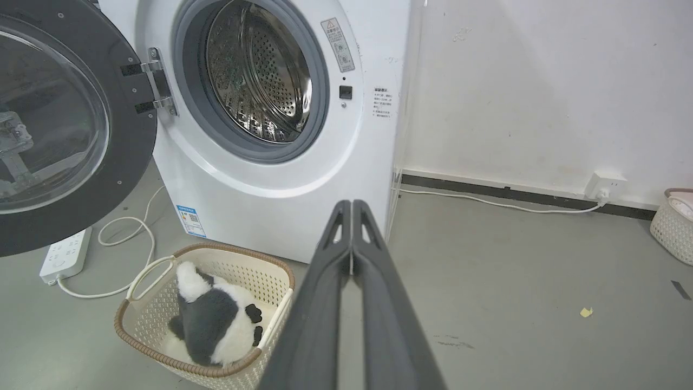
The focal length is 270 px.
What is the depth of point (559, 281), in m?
0.707
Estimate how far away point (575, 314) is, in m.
0.625
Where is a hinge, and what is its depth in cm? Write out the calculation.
Position in the image: (152, 68)
Edges: (147, 50), (164, 108)
Span in the image = sqrt((164 - 147)**2 + (108 - 50)**2) = 60 px
Actual span ~ 11.8 cm
Distance = focal length * actual span / span in the image = 270 * 11.8 / 60 = 53.1 cm
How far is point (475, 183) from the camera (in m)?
1.023
